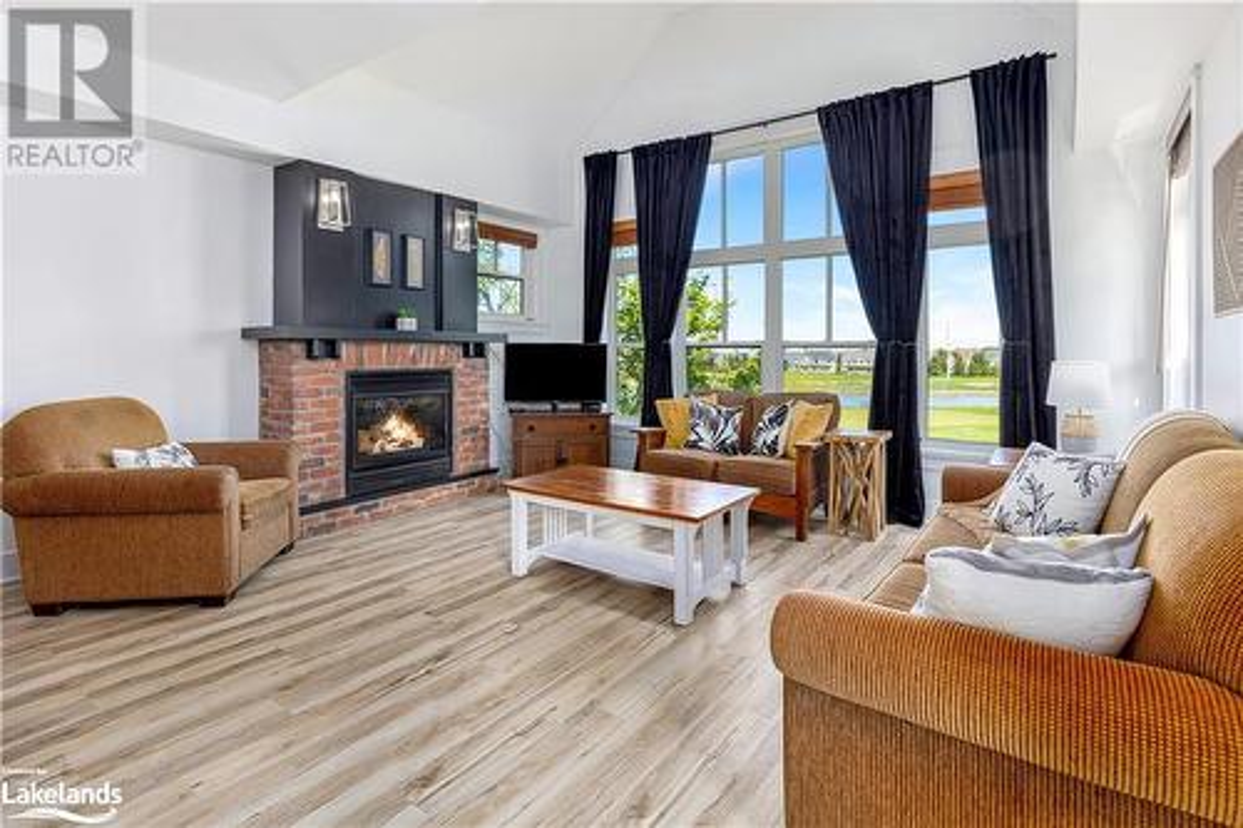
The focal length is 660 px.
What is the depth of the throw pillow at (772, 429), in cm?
459.8
